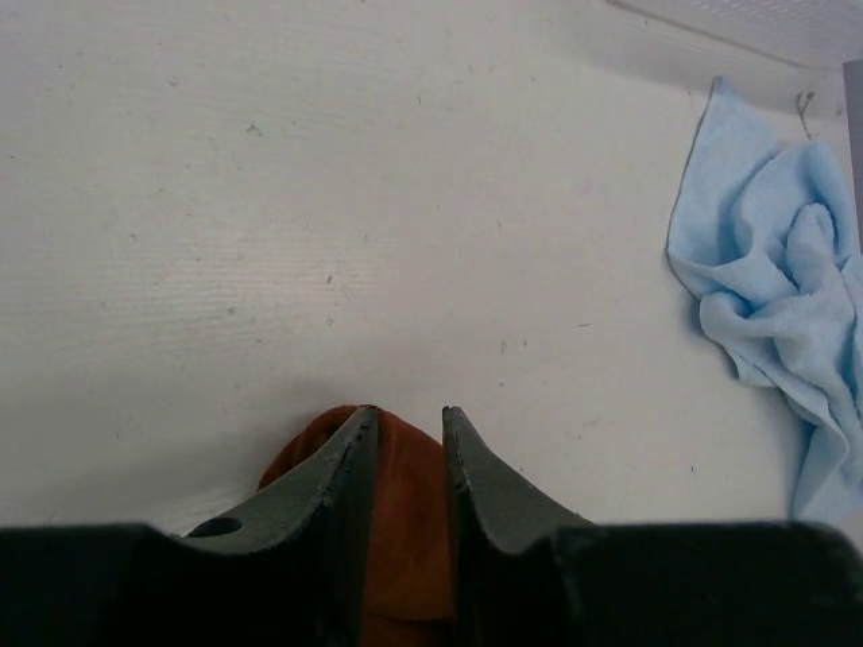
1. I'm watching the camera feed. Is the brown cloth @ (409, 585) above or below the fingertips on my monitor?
Below
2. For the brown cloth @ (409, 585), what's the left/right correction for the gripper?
Left by 4 millimeters
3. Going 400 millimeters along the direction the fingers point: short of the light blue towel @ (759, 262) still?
No
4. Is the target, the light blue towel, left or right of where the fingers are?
Right
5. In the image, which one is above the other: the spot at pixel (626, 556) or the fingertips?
The fingertips
